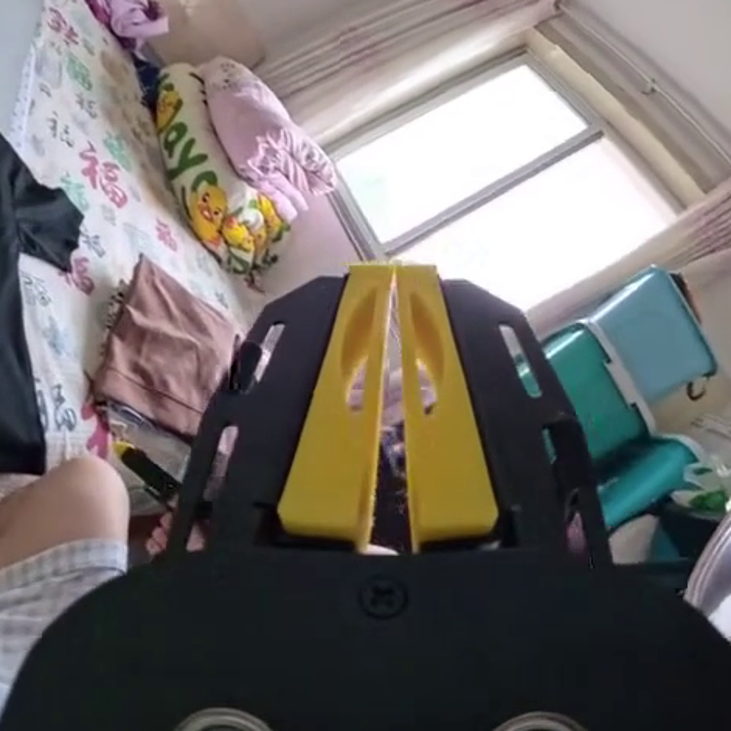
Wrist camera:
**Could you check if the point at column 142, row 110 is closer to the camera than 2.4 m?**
yes

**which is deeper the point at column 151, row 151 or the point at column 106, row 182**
the point at column 151, row 151

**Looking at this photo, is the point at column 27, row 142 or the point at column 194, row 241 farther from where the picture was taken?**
the point at column 194, row 241

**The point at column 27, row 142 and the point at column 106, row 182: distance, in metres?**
0.34 m

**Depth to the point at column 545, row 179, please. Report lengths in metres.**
2.13 m

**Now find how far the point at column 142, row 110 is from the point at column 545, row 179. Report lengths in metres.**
2.14 m

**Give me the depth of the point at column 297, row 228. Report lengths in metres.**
2.13 m

